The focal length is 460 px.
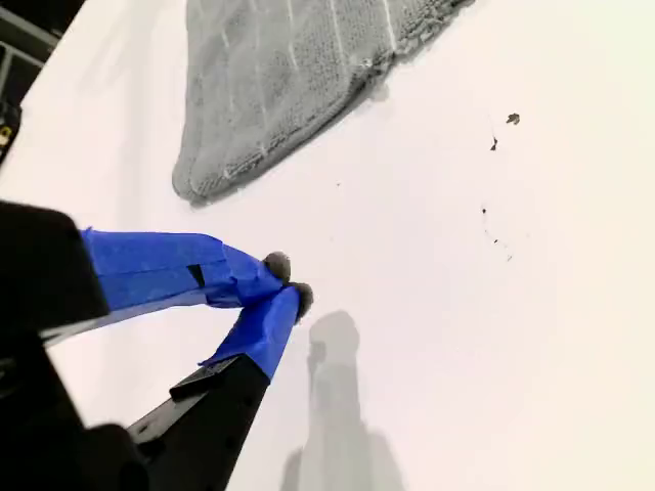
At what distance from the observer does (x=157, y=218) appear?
0.919 ft

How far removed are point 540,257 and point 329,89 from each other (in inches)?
4.38

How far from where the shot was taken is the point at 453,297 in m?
0.13

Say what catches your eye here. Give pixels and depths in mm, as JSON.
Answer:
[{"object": "towel", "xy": [277, 72], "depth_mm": 221}]

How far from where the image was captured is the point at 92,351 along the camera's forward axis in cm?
28.8

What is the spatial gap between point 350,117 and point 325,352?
0.299ft

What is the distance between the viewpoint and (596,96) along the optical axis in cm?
12.0

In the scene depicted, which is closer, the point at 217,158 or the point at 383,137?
the point at 383,137

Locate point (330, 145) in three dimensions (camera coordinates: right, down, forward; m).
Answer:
(0.000, -0.040, 0.186)

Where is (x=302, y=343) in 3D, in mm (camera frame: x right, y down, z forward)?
(-10, 35, 166)

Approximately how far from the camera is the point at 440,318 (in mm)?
132

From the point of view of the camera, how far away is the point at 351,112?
0.18 metres

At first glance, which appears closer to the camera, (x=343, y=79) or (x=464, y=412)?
(x=464, y=412)

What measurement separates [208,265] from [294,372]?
3.02 inches

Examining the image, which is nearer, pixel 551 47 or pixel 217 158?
pixel 551 47

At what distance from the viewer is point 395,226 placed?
152 millimetres

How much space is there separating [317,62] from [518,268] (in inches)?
5.02

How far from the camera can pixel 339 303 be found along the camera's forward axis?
0.524 feet
